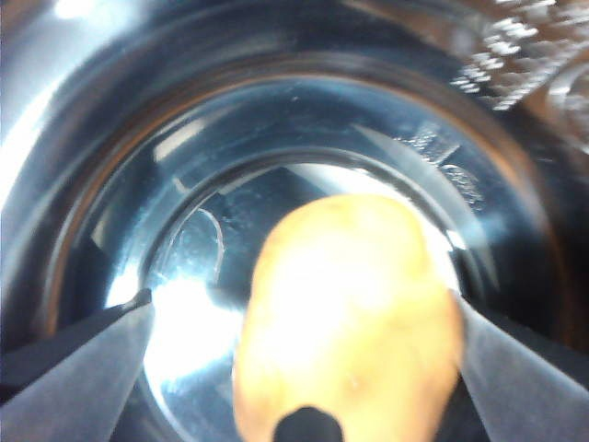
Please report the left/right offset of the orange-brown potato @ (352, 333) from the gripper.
To be in line with the orange-brown potato @ (352, 333), the fingertips should slide 12 mm to the right.
